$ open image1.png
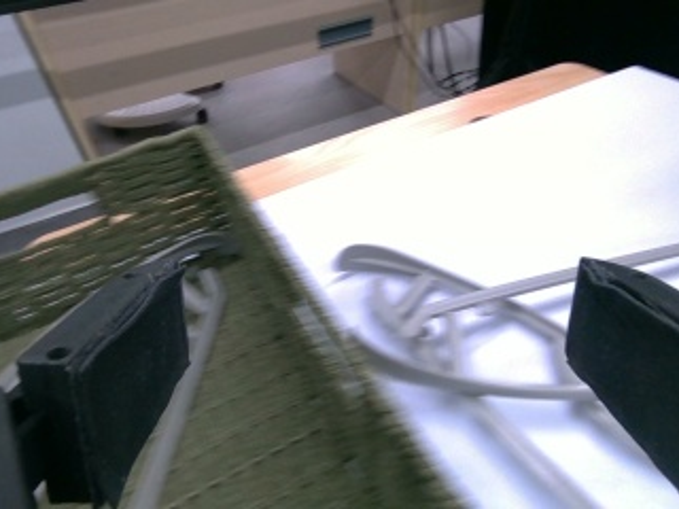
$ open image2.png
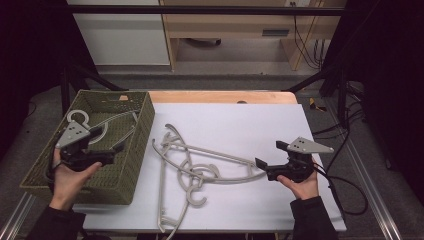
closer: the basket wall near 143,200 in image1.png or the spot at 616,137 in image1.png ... the basket wall near 143,200 in image1.png
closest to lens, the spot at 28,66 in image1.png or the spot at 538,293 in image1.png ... the spot at 538,293 in image1.png
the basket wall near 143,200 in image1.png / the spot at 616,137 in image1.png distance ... 49.5 centimetres
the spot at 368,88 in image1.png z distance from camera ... 200.7 centimetres
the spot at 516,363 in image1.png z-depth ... 30.8 centimetres
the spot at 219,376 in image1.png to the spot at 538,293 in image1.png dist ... 24.2 centimetres
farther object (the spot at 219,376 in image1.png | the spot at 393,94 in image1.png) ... the spot at 393,94 in image1.png
